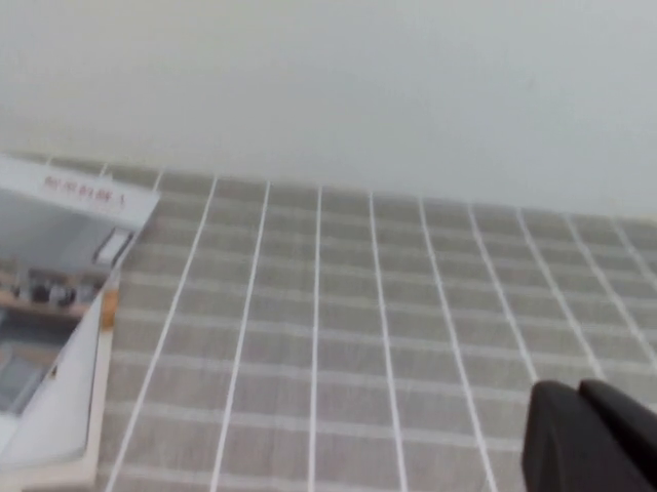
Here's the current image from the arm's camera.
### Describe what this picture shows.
A grey surface marked with a white grid lies in front of a plain pale wall, with a printed box-like item at the left and a dark gripper part at the bottom right.

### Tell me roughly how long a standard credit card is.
about 8.6 cm

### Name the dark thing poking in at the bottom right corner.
part of the gripper

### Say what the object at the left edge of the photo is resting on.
a grey surface with white grid lines

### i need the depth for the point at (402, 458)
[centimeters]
34.6 centimetres

